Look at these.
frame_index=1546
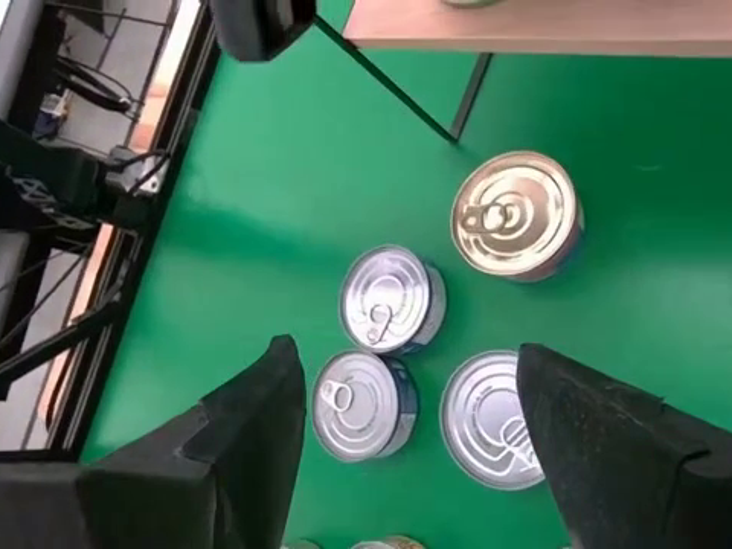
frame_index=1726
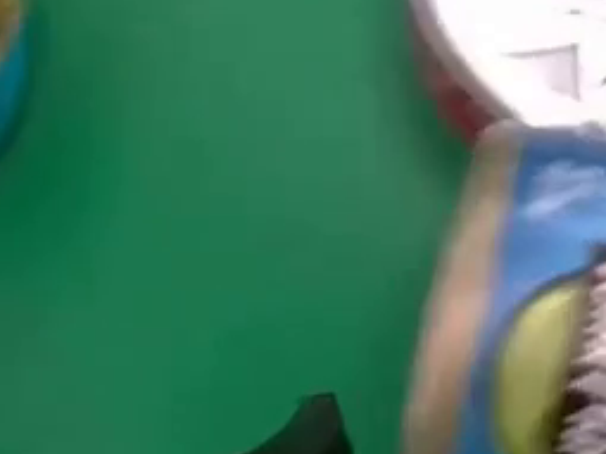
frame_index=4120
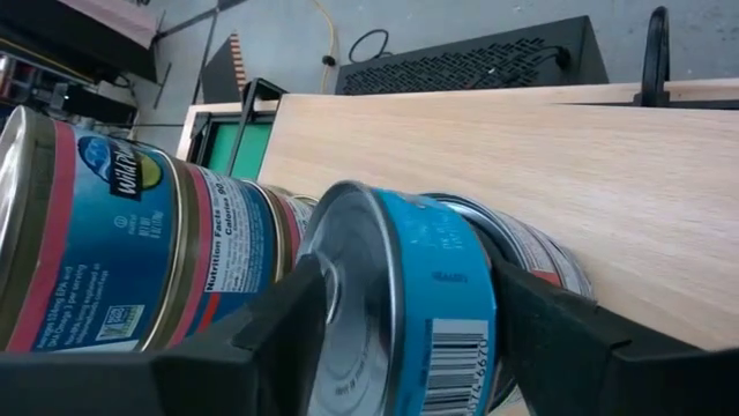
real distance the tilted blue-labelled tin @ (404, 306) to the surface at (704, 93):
232 mm.
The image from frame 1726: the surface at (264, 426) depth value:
151 mm.
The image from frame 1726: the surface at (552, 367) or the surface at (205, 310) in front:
The surface at (552, 367).
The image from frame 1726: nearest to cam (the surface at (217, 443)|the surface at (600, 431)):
The surface at (600, 431).
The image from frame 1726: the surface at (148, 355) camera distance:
157 mm.
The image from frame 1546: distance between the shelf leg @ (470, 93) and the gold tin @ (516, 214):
148 mm.
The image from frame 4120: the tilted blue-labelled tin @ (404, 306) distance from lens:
83 mm.
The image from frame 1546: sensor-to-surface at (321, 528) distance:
417 mm.
